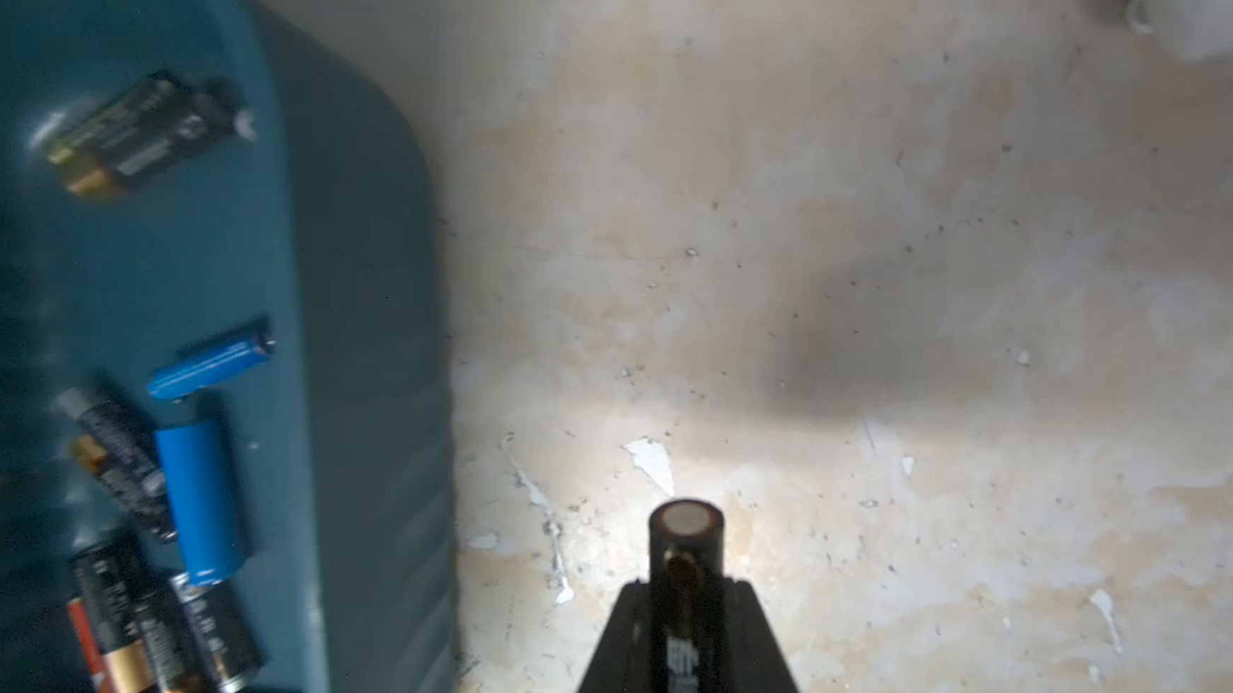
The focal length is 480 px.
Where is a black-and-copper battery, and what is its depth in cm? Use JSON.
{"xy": [686, 522], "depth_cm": 7.4}
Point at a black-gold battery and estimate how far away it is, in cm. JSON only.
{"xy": [110, 579], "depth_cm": 16.1}
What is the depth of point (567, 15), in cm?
14.0
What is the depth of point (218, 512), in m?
0.156
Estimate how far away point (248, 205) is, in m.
0.151
